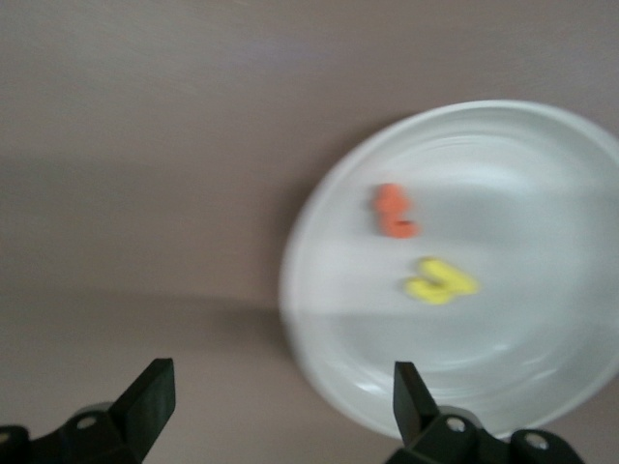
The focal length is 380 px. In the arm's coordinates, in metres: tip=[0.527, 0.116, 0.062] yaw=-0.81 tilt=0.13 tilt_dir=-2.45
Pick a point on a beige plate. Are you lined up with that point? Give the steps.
Beige plate: at (542, 156)
Spot straight below the gripper: (293, 308)
Error right in the picture ≈ 0.137 m
Error up in the picture ≈ 0.088 m
Picture right, in the arm's axes = (cos(yaw), sin(yaw)) = (cos(-0.81), sin(-0.81)) = (0.689, -0.724)
Picture up, in the arm's axes = (-sin(yaw), cos(yaw)) = (0.724, 0.689)
Move = error right × picture right + error up × picture up = 0.137 × (0.689, -0.724) + 0.088 × (0.724, 0.689) = (0.158, -0.039) m
Target = tip + move = (0.527, 0.116) + (0.158, -0.039) = (0.685, 0.077) m
Distance to move = √(0.158² + (-0.039)²) = 0.163 m
Lined up (within 0.02 m)? 0.163 ≥ 0.02, so no
